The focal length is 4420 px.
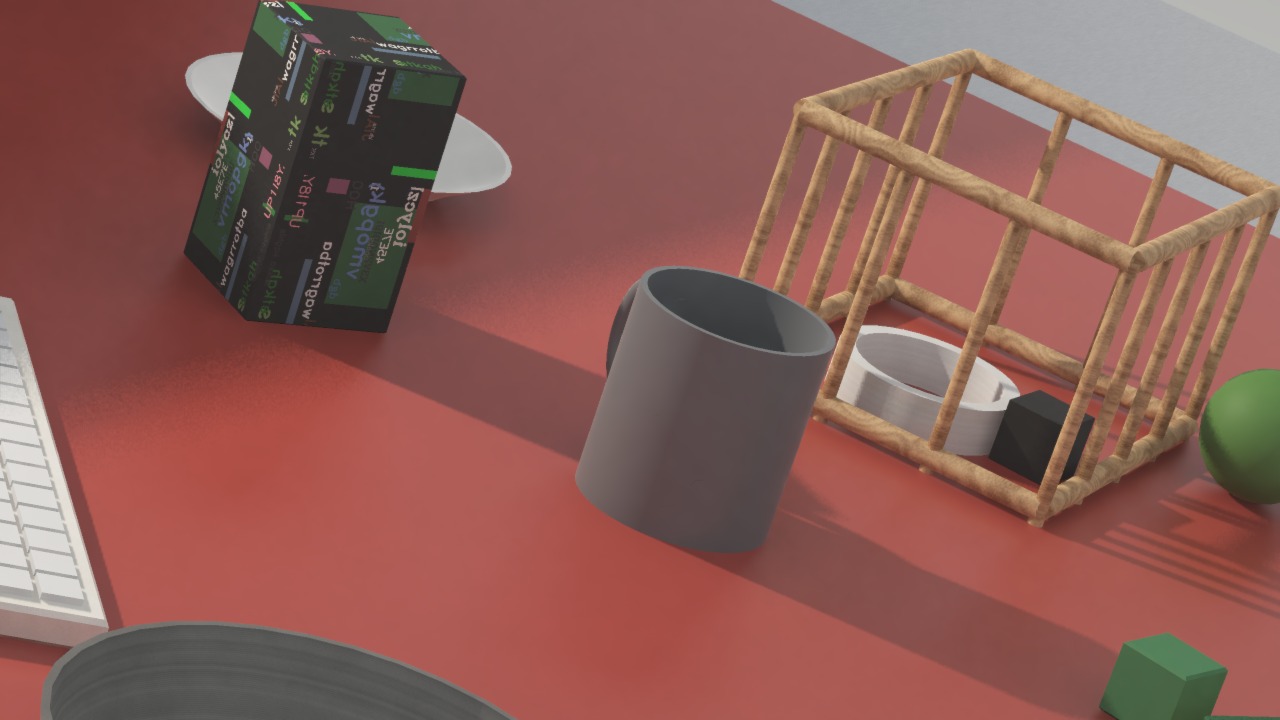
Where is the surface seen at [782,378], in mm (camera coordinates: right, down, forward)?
(60, 8, 1875)

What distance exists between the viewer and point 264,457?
1842mm

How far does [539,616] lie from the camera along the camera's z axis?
5.838ft

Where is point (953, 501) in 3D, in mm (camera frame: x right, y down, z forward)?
(145, 66, 2051)

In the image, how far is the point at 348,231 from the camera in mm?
1985

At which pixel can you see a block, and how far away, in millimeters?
(1162, 681), 1851 millimeters

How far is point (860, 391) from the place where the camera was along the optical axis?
2.112 m

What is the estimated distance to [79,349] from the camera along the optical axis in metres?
1.888

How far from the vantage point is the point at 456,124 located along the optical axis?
2.273 m

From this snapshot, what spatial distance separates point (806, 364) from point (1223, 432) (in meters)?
0.347

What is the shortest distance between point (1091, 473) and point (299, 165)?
0.414 metres

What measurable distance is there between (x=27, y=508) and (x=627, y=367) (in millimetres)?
317

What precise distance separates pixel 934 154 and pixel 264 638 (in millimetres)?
819

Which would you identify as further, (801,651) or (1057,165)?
(1057,165)

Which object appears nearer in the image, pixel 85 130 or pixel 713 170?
pixel 85 130

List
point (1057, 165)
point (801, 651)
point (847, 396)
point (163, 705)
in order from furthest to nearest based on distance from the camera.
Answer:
point (1057, 165) > point (847, 396) > point (801, 651) > point (163, 705)

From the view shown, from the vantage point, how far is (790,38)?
8.901 ft

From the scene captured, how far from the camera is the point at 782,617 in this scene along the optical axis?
1.858m
